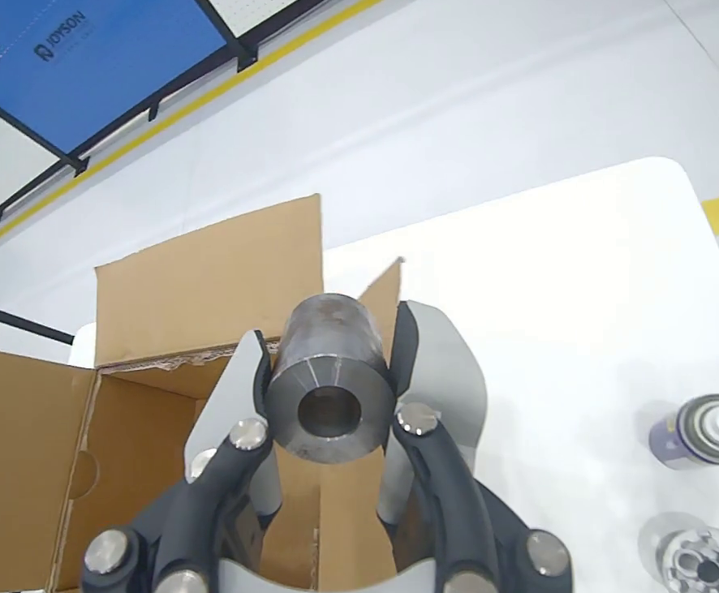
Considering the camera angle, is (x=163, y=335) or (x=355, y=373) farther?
(x=163, y=335)

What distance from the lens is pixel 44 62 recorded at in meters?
2.025

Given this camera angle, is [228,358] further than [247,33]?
No

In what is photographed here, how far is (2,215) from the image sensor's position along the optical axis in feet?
9.903

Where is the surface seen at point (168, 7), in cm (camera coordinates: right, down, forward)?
(-96.1, -144.5, 191.6)

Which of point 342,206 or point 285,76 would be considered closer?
point 342,206

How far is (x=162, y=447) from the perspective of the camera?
474 millimetres

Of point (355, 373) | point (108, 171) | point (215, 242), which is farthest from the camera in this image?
point (108, 171)

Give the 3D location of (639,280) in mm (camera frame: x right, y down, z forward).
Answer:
(264, -13, 371)

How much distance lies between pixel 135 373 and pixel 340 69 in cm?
181.6

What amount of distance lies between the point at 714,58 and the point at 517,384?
4.638 feet

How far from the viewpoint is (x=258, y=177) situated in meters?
1.777

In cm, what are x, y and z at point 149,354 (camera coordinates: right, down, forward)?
(-21.3, 6.2, 38.3)

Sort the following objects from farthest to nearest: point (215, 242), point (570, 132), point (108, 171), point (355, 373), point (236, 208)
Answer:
point (108, 171) → point (236, 208) → point (570, 132) → point (215, 242) → point (355, 373)

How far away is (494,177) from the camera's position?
4.204 ft

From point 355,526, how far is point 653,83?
1506mm

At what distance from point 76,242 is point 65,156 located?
2.389 feet

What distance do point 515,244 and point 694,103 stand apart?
1.141 metres

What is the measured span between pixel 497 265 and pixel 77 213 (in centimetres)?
281.9

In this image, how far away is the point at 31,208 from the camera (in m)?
2.803

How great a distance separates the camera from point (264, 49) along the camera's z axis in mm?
2197

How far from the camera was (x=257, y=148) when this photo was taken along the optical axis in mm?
1860

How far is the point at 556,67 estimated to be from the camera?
134.6 centimetres
